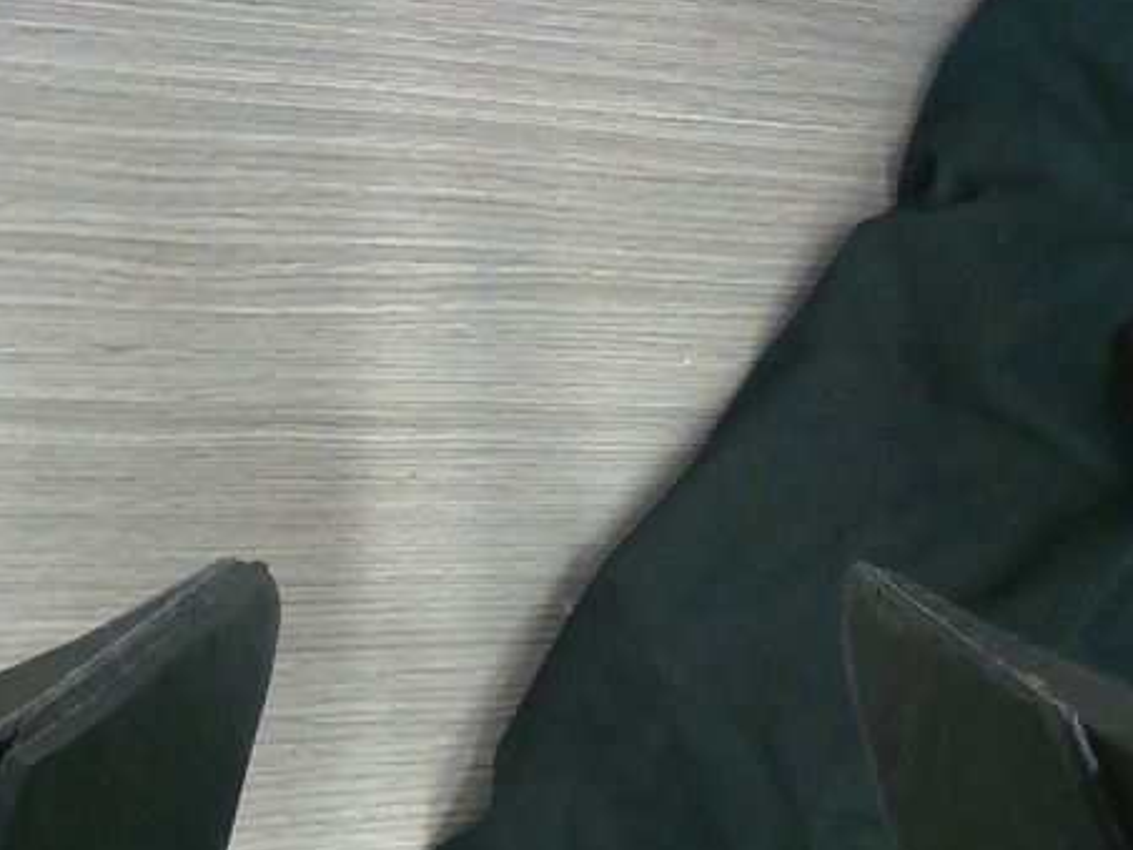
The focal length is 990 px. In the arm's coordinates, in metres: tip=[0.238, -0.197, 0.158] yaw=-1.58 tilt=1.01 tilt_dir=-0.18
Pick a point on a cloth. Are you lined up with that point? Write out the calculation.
Cloth: at (1069, 389)
Where the gripper would land if lowered vertically: (436, 582)
Gap right in the image: about 0.198 m
Gap up in the image: about 0.061 m
Image right, in the arm's axes = (cos(yaw), sin(yaw)) = (cos(-1.58), sin(-1.58)) = (-0.009, -1.000)
Image up, in the arm's axes = (-sin(yaw), cos(yaw)) = (1.000, -0.009)
Move = gap right * image right + gap up * image up = 0.198 * (-0.009, -1.000) + 0.061 * (1.000, -0.009) = (0.059, -0.199) m
Target = tip + move = (0.238, -0.197) + (0.059, -0.199) = (0.297, -0.396) m
Length of the move = sqrt(0.059^2 + (-0.199)^2) = 0.208 m
Lined up (within 0.02 m)? 0.208 >= 0.02, so no
